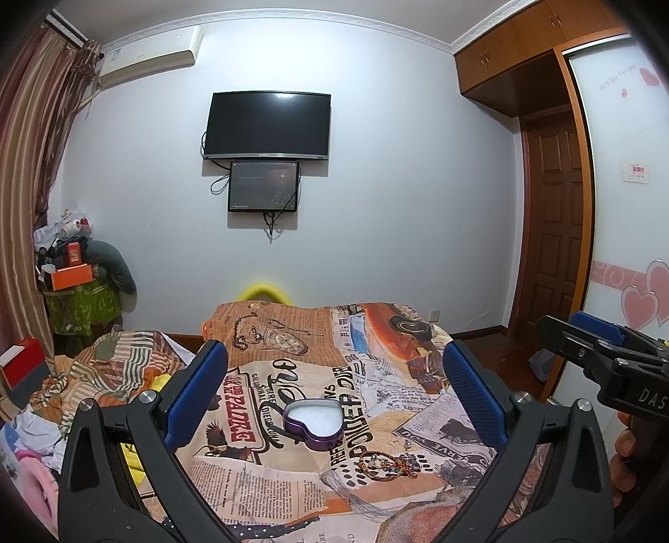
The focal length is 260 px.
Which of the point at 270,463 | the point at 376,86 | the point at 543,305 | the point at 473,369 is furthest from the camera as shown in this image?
the point at 543,305

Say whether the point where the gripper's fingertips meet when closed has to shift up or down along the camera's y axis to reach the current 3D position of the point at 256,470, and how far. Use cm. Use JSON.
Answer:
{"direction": "down", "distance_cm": 22.7}

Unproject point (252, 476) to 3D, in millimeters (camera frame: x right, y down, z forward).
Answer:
(-105, 262, 233)

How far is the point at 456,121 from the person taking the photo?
62.37 inches

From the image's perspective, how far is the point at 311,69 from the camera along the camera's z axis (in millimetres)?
1314

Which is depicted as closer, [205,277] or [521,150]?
[205,277]

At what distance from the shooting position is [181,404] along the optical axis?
65mm

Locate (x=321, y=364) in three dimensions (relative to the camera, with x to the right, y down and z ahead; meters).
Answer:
(-0.034, 0.234, 0.601)

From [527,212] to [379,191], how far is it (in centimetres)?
138.0

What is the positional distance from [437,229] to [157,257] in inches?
74.72

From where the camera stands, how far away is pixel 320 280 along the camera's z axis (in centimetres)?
160.0

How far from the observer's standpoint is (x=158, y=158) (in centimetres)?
122.6

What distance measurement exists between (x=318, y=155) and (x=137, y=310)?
157.0cm

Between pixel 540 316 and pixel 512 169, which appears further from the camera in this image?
pixel 512 169

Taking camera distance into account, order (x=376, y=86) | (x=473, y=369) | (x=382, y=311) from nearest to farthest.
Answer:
(x=473, y=369)
(x=382, y=311)
(x=376, y=86)

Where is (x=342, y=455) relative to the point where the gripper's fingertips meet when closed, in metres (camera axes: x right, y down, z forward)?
(0.010, 0.229, 0.164)

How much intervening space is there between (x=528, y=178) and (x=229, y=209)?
2.330 meters

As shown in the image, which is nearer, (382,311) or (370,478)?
(370,478)

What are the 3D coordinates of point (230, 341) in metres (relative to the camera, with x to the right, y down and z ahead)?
(-0.288, 0.197, 0.642)

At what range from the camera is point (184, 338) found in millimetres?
870

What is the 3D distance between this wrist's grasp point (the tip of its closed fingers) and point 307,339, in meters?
0.685

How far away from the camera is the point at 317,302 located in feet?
5.329

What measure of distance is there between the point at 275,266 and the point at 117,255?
103.8 centimetres

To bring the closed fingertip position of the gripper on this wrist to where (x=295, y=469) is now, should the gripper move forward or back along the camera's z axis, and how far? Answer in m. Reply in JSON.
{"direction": "forward", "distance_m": 0.140}

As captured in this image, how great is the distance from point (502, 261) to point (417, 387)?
1.945m

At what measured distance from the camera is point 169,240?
1.343 meters

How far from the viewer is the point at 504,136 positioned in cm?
170.0
